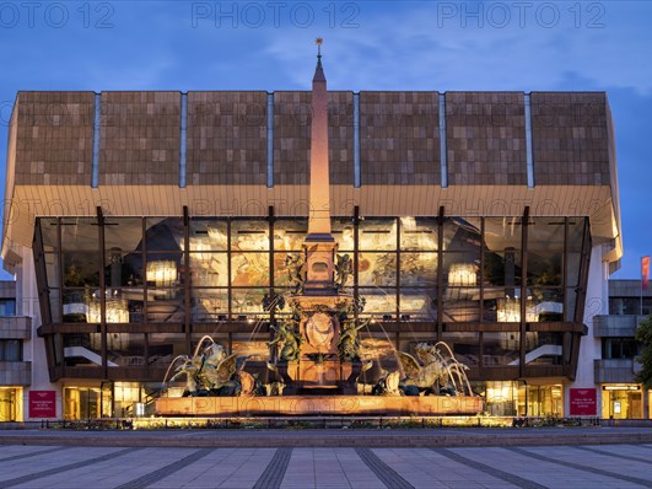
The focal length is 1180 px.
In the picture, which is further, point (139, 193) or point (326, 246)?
point (139, 193)

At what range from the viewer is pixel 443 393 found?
49531mm

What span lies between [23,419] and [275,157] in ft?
81.3

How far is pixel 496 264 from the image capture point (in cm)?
7883

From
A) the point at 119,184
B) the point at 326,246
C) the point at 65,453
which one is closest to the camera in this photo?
the point at 65,453

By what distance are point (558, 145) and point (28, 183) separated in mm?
33882

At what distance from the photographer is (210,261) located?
78.5 m

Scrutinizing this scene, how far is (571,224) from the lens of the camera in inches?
3101

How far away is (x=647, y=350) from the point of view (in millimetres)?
66156

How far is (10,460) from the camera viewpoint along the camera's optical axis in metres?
30.4

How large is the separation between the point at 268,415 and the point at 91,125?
34855 millimetres

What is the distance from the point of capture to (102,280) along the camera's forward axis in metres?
77.6

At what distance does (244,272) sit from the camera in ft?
259

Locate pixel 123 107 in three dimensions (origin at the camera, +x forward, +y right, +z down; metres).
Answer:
(75.91, -13.01, -8.79)

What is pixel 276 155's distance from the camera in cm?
7528

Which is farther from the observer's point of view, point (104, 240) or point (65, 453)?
point (104, 240)

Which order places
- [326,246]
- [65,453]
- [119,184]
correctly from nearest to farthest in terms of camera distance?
[65,453] < [326,246] < [119,184]

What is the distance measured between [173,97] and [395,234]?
673 inches

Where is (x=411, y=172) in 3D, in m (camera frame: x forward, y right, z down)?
(75.45, 5.47, -4.57)

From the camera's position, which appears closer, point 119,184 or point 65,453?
point 65,453

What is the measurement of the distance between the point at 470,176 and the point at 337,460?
158ft

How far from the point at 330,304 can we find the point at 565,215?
30.9 meters

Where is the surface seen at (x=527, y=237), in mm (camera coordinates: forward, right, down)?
(78289, 13281, -445)
